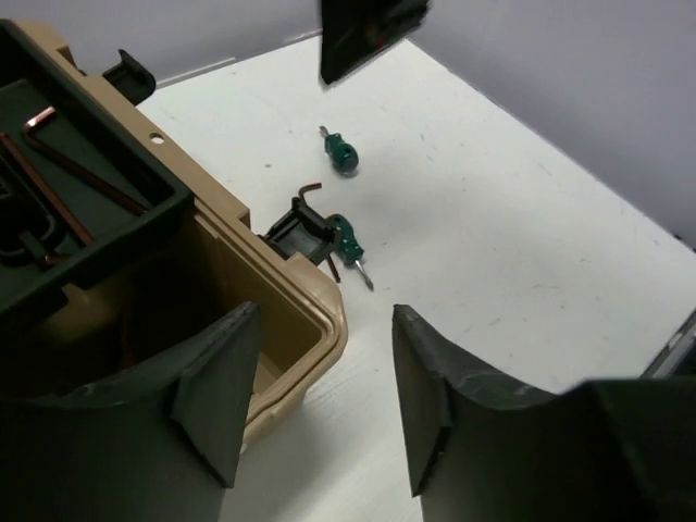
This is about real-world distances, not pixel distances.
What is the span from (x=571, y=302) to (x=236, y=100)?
1.746ft

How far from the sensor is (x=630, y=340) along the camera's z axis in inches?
19.16

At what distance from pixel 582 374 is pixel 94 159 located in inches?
20.72

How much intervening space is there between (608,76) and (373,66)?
0.351 metres

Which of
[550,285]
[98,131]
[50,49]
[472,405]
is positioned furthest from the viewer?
[550,285]

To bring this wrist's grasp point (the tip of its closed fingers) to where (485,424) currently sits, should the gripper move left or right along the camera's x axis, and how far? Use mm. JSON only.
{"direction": "right", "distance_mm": 24}

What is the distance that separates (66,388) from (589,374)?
20.63 inches

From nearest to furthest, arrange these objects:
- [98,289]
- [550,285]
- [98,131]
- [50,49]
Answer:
[98,131]
[50,49]
[98,289]
[550,285]

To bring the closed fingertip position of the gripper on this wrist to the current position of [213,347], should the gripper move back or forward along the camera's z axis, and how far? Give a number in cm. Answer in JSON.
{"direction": "back", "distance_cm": 4.9}

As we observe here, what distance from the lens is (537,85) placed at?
684 mm

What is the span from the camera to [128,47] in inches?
23.31

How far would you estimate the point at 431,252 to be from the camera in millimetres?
521

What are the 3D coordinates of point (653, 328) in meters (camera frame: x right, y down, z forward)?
(0.370, 0.075, 0.499)

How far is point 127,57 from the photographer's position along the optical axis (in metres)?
0.416

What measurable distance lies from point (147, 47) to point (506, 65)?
0.566 metres

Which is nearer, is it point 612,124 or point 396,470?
point 396,470

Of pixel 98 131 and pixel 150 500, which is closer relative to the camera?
pixel 150 500

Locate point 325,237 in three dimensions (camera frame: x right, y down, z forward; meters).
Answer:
(-0.011, -0.022, 0.345)

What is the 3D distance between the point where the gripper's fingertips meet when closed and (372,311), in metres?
0.324

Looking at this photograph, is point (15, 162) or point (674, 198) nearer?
point (15, 162)

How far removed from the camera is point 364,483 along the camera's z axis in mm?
377

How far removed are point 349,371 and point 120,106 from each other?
31.6 cm

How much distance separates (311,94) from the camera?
0.658 m

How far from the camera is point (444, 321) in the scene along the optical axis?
1.552 ft

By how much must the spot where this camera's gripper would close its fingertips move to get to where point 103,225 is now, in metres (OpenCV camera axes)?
(-0.180, -0.048, 0.184)

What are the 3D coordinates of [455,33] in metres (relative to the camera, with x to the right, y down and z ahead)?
(0.206, -0.414, 0.755)

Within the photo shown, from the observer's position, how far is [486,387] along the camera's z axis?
0.248 feet
